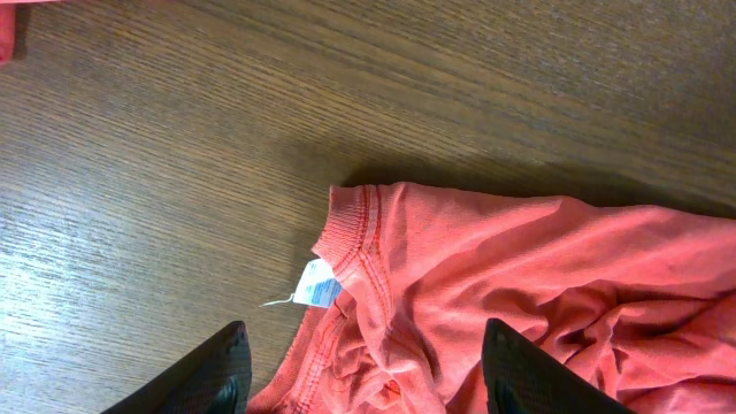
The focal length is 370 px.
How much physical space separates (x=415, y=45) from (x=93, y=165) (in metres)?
0.163

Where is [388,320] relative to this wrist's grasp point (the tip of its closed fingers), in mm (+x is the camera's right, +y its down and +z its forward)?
(10, 21, 86)

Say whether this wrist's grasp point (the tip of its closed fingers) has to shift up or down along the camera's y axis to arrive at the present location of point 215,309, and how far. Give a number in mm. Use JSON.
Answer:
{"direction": "down", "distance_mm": 21}

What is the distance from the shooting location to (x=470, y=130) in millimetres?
187

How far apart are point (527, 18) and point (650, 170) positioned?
0.107m

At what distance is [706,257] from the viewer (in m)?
0.199

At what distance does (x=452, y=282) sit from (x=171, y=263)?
143 millimetres

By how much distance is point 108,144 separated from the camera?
175 mm

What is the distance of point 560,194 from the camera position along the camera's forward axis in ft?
0.655

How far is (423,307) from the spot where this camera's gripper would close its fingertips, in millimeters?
94

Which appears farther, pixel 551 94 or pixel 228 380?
pixel 551 94

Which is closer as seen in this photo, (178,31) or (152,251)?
(178,31)

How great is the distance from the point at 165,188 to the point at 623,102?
0.236m

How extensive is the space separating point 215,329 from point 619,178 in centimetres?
23.4

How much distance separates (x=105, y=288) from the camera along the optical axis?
192mm

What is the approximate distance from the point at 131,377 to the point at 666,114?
0.323 m

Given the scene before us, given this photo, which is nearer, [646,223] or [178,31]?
[178,31]

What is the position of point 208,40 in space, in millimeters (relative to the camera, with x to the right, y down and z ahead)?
(-72, -75, 167)

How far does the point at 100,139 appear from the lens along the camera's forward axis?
17.4cm

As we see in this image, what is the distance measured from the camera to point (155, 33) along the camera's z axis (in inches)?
6.48

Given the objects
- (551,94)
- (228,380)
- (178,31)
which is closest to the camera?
(228,380)

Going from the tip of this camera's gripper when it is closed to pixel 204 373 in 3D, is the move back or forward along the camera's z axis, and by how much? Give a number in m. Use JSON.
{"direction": "back", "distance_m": 0.025}

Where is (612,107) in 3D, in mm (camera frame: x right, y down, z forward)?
(125, -52, 190)

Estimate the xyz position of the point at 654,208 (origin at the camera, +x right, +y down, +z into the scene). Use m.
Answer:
(0.146, 0.000, 0.189)

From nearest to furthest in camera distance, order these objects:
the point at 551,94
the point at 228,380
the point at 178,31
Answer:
the point at 228,380 → the point at 178,31 → the point at 551,94

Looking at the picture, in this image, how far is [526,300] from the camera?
19.0 cm

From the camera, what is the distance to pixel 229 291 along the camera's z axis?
0.651ft
